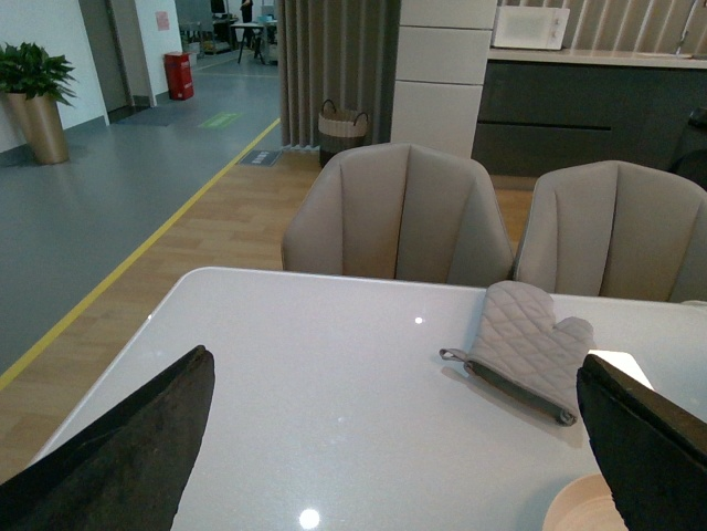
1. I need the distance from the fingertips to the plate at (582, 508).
430 mm
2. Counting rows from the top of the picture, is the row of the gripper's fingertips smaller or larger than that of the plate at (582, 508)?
smaller
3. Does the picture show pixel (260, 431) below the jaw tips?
yes
